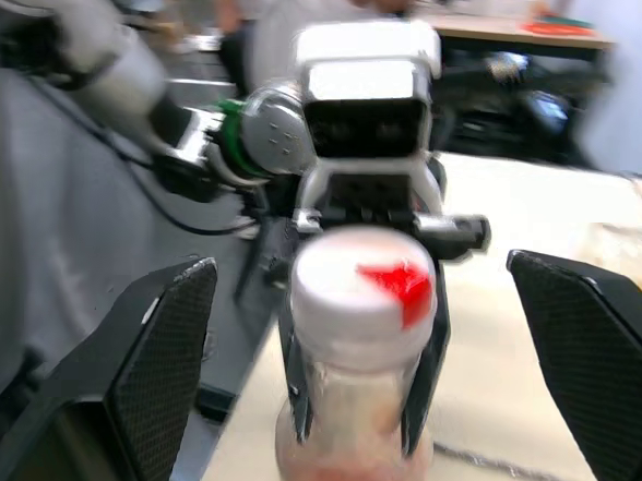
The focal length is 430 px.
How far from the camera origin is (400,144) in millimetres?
153

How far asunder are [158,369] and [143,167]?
33.4 cm

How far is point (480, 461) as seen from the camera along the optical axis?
0.262 m

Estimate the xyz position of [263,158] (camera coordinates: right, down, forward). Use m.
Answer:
(-0.040, -0.059, 0.306)

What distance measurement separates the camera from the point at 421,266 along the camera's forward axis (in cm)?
10.7

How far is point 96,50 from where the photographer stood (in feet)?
0.903

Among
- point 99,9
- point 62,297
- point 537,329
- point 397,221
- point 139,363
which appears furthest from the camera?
point 62,297

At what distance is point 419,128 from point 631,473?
107 millimetres

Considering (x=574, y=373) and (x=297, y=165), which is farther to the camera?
(x=297, y=165)

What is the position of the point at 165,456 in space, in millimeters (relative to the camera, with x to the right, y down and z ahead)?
(-25, 35, 70)

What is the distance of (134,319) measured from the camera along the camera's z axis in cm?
7.0

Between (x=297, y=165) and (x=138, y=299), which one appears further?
(x=297, y=165)

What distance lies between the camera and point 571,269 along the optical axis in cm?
8.1

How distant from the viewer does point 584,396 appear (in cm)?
7.5

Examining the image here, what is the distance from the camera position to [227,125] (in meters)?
0.310

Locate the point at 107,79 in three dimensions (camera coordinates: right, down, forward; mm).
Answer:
(-145, -110, 289)

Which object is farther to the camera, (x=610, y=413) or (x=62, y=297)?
(x=62, y=297)

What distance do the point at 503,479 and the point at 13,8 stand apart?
391 mm

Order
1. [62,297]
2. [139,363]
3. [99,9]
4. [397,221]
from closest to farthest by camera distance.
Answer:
1. [139,363]
2. [397,221]
3. [99,9]
4. [62,297]

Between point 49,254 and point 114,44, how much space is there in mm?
595

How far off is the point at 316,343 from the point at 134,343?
0.160 ft

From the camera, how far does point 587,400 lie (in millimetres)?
74

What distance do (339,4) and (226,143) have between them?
28.84 inches
